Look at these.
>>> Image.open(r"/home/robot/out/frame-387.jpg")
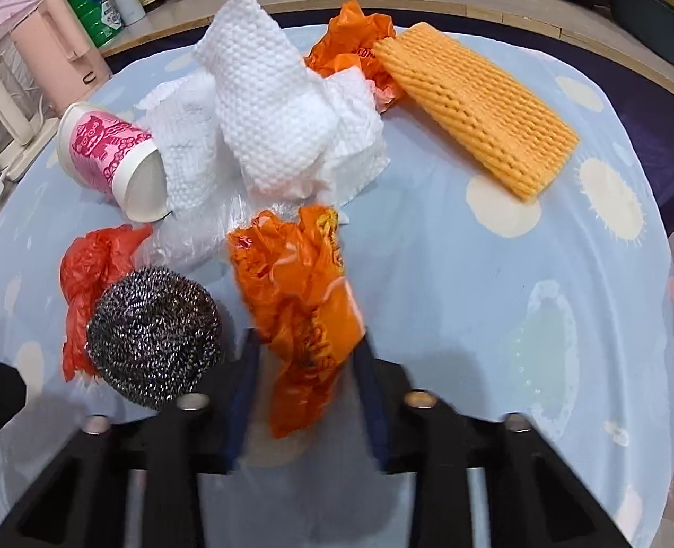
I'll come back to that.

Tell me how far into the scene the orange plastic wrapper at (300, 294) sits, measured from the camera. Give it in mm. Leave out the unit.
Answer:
102
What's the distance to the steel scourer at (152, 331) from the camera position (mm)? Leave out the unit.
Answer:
104
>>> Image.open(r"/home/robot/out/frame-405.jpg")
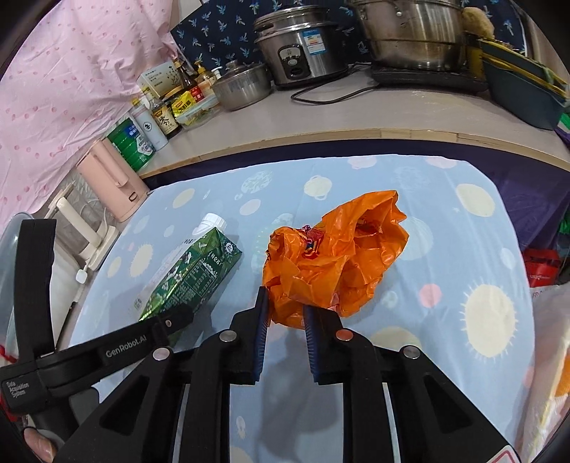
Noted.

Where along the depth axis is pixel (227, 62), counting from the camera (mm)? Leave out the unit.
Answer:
754
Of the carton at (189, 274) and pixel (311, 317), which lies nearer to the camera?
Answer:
pixel (311, 317)
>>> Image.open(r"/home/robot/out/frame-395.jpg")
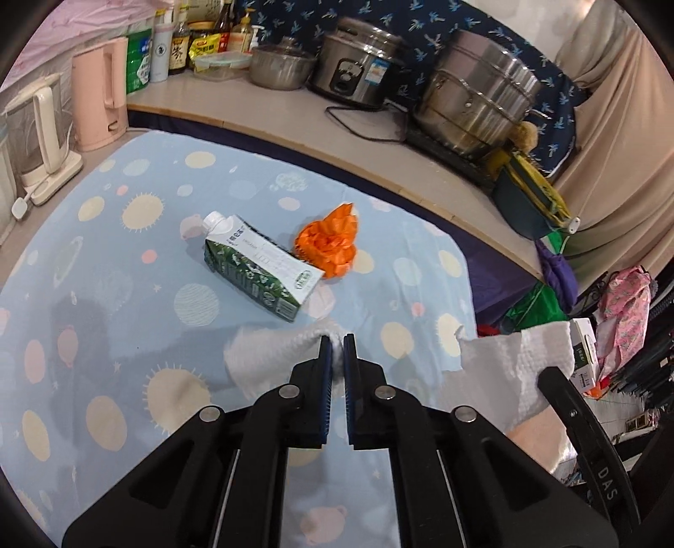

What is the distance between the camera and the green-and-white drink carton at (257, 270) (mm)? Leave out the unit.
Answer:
229
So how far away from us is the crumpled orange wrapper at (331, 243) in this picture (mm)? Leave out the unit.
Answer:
279
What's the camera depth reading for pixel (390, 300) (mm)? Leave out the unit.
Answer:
318
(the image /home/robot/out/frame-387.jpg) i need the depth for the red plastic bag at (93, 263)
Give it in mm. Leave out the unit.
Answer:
136
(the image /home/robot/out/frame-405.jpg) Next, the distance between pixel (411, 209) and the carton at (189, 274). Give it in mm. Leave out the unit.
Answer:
221
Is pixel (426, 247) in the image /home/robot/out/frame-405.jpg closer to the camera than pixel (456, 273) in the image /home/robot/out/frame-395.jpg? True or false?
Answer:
True
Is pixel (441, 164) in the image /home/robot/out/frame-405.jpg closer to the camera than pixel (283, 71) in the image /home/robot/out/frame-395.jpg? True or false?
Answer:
True
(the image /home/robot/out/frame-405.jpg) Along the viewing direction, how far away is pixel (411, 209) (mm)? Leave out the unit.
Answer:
197
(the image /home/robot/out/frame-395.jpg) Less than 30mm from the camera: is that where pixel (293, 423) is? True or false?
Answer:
False
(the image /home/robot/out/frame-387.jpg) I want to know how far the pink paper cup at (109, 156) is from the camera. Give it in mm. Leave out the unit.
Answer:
141
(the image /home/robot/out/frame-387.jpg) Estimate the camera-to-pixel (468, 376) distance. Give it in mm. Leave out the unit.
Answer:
128
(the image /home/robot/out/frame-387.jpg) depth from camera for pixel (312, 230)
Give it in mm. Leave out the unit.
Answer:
113
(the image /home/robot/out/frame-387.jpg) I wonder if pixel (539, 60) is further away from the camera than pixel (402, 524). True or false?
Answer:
True
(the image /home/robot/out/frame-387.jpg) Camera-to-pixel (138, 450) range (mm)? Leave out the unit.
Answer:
62
